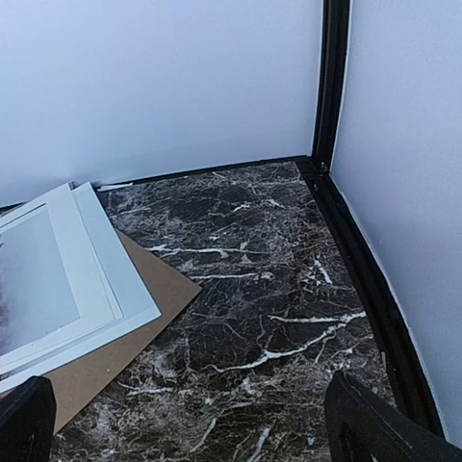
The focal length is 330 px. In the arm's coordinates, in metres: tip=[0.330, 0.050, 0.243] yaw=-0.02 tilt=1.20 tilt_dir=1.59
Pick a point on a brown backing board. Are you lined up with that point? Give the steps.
Brown backing board: at (111, 356)
Where the gripper would land if lowered straight down: (217, 453)
Offset right in the image ≈ -0.116 m
Offset up in the image ≈ 0.108 m
Image right, in the arm's axes = (cos(yaw), sin(yaw)) = (cos(-0.02), sin(-0.02)) = (1.000, -0.020)
Image up, in the arm's axes = (-sin(yaw), cos(yaw)) = (0.020, 1.000)
Move = offset right × image right + offset up × image up = -0.116 × (1.000, -0.020) + 0.108 × (0.020, 1.000) = (-0.114, 0.110) m
Target = tip + move = (0.330, 0.050) + (-0.114, 0.110) = (0.216, 0.160) m
Distance to move = √((-0.114)² + 0.110²) = 0.158 m
Lined up (within 0.02 m)? 0.158 ≥ 0.02, so no
